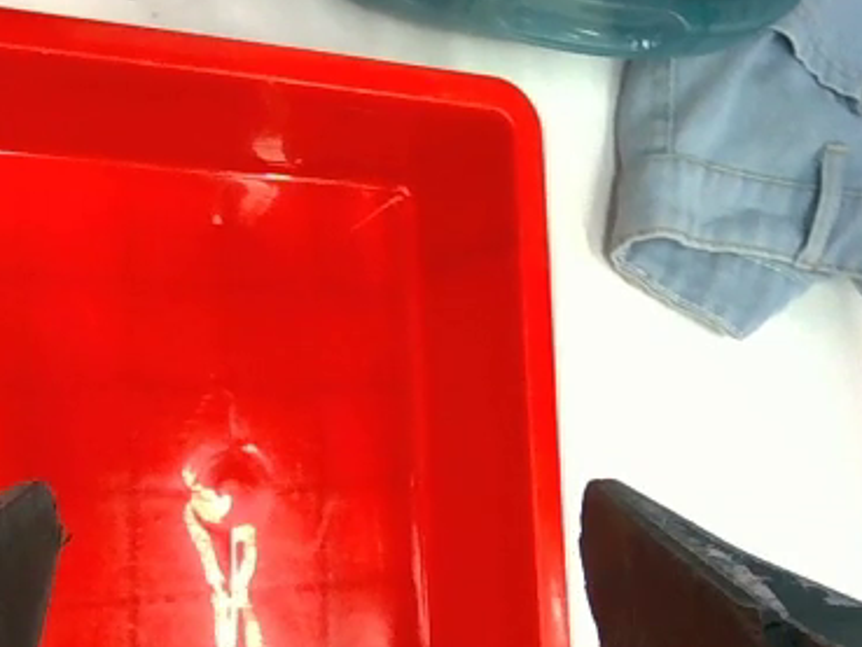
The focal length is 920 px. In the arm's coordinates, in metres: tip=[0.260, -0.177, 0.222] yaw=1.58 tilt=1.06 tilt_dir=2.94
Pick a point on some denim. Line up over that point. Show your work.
Denim: at (830, 148)
Where the gripper would land: (129, 508)
Gap right in the picture ≈ 0.321 m
Gap up in the picture ≈ 0.166 m
Picture right, in the arm's axes = (cos(yaw), sin(yaw)) = (cos(1.58), sin(1.58)) = (-0.009, 1.000)
Picture up, in the arm's axes = (-sin(yaw), cos(yaw)) = (-1.000, -0.009)
Move = gap right × picture right + gap up × picture up = 0.321 × (-0.009, 1.000) + 0.166 × (-1.000, -0.009) = (-0.169, 0.320) m
Goal = tip + move = (0.260, -0.177) + (-0.169, 0.320) = (0.091, 0.143) m
Distance to move = √((-0.169)² + 0.320²) = 0.362 m
Already lined up (within 0.02 m)? 0.362 ≥ 0.02, so no
